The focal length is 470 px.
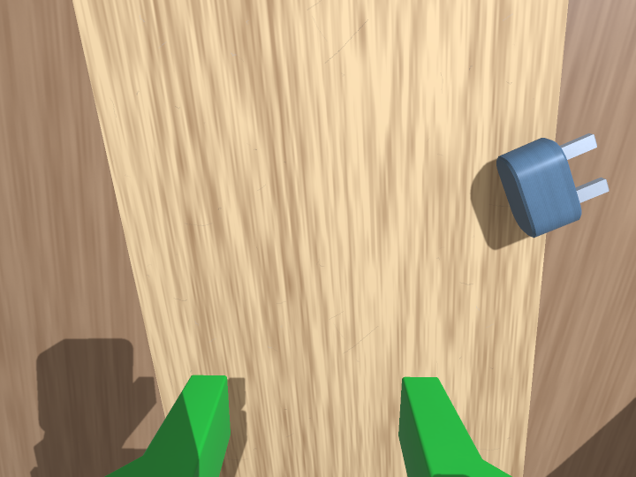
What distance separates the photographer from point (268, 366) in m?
0.268

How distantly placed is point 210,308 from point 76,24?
0.150 m

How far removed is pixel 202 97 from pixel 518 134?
0.489 ft

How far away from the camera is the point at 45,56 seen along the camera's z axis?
21.5 cm

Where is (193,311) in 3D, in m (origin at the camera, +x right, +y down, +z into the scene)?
(-0.068, 0.040, 0.257)

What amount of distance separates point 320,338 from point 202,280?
7.2 cm

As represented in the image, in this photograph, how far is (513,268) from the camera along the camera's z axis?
9.63 inches

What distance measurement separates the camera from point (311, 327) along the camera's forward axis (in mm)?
259

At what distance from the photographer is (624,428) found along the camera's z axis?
0.913ft

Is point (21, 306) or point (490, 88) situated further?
point (21, 306)

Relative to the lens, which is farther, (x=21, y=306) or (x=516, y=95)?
(x=21, y=306)

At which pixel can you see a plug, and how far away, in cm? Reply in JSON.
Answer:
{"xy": [546, 184], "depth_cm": 20.3}

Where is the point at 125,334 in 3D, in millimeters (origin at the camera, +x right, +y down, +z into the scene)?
(-108, 54, 264)

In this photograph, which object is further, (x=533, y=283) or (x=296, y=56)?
(x=533, y=283)

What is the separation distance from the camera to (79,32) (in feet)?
0.691

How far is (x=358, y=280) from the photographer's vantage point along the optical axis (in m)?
0.249

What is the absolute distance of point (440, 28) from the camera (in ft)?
0.679

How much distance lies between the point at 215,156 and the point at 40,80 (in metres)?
0.087
